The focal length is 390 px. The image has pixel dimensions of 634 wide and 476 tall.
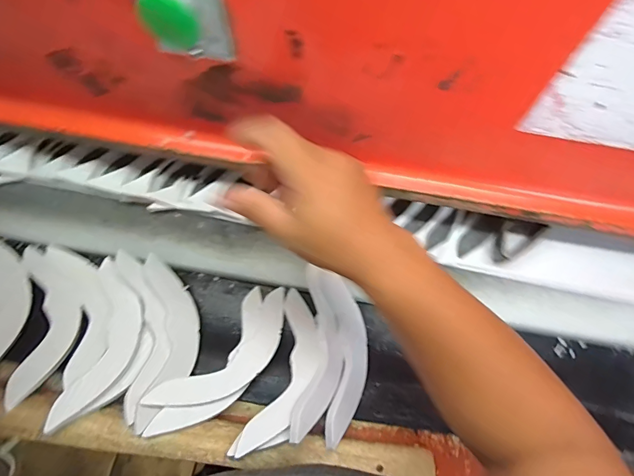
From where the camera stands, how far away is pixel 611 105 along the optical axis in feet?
0.955

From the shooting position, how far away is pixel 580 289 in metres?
0.480

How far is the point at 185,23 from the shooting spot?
27.8 centimetres

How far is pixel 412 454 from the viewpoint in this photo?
1.378 feet

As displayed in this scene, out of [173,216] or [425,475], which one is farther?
[173,216]

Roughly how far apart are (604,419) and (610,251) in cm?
20.4

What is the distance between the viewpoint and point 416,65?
0.294 m

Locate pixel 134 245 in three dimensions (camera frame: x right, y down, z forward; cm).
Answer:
(-22.3, 0.9, 49.8)

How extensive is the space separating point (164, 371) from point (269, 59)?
339 millimetres

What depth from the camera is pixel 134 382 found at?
0.436 meters

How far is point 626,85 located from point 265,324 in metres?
0.414

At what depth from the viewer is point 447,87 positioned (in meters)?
0.310

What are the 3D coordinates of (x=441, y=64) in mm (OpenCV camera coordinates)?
(93, -129, 287)

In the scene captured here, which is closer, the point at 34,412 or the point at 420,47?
the point at 420,47

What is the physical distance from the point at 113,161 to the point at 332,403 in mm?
407

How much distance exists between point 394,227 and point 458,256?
23.7cm

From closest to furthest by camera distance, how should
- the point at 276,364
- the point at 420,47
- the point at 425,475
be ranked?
the point at 420,47
the point at 425,475
the point at 276,364

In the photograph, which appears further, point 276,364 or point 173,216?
point 173,216

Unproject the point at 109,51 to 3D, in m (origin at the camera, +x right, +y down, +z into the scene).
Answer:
(-0.179, -0.162, 0.354)

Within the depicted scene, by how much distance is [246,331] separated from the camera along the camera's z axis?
0.479 m

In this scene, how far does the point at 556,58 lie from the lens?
0.262m

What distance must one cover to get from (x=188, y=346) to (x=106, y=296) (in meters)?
0.120

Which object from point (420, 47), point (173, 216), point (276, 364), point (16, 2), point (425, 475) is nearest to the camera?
point (420, 47)
